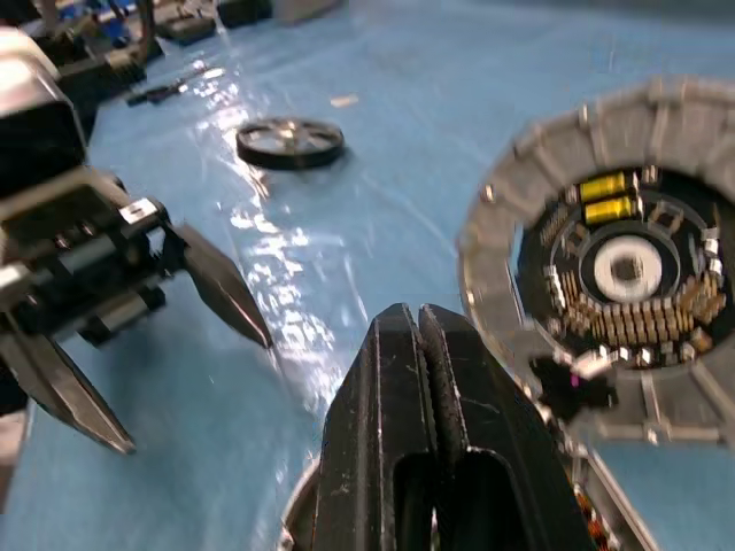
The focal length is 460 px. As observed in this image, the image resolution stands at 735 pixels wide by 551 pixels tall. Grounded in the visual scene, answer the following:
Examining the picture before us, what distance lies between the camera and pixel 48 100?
0.150m

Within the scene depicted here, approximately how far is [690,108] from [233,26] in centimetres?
93.2

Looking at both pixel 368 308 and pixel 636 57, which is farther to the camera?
pixel 636 57

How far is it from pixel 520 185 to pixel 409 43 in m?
0.475

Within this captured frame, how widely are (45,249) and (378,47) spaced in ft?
1.590

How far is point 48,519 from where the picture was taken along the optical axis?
6.84 inches

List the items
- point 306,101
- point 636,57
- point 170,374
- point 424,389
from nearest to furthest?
point 424,389 < point 170,374 < point 636,57 < point 306,101

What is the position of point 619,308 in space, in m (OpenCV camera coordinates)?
(0.066, 0.008, 0.118)

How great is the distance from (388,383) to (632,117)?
9.0 centimetres

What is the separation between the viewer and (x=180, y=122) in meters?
0.501

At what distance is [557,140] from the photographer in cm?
11.6

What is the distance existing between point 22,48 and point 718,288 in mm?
224

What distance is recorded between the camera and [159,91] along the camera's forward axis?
61.3cm

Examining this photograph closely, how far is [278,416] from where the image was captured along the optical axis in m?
0.187

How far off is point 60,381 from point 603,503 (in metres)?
0.166

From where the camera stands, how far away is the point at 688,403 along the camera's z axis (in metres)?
0.108

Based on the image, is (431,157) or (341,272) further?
(431,157)

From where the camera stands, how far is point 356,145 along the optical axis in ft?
1.170

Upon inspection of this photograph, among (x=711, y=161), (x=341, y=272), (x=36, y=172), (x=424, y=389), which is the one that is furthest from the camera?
(x=341, y=272)

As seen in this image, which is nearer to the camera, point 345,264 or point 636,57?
point 345,264

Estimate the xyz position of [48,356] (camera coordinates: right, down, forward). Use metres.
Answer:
(-0.107, 0.027, 0.154)

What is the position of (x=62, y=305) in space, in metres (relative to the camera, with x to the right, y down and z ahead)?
(-0.115, 0.011, 0.173)

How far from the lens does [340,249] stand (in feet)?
0.846
